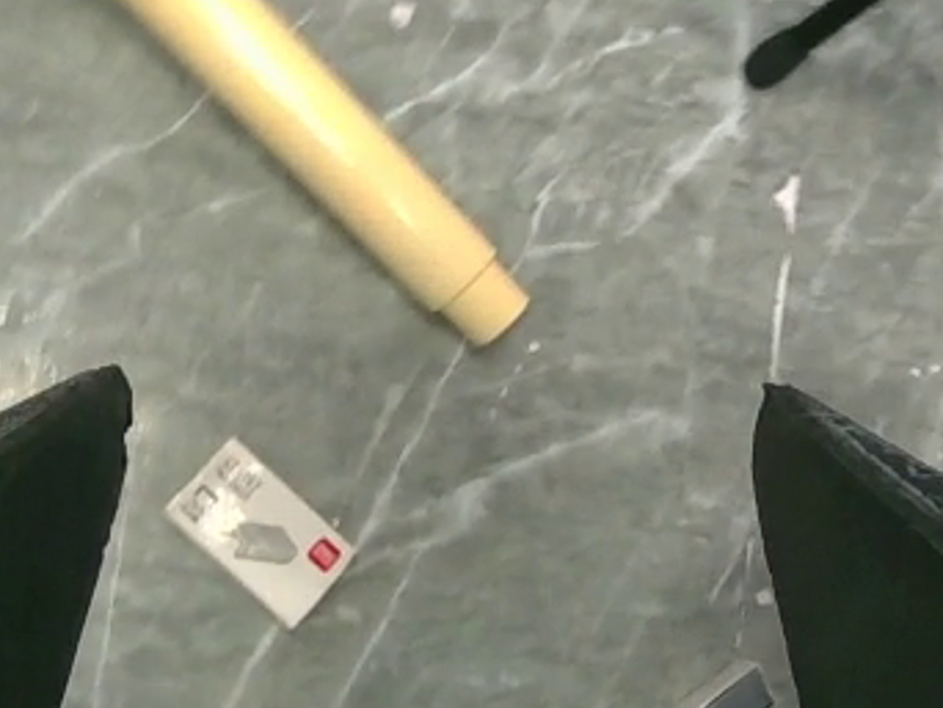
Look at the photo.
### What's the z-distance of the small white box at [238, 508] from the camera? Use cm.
33.1 centimetres

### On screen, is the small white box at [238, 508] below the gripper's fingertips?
yes

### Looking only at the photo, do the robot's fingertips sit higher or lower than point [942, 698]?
higher

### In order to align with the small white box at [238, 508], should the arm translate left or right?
left

